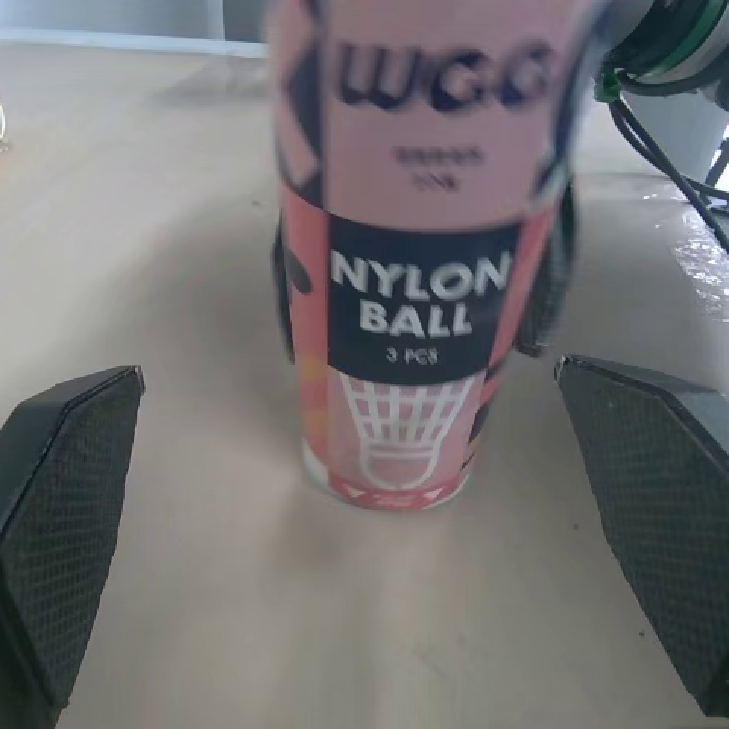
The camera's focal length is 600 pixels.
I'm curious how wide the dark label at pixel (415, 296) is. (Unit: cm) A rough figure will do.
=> 3 centimetres
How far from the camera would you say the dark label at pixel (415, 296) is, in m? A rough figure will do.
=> 0.12 metres
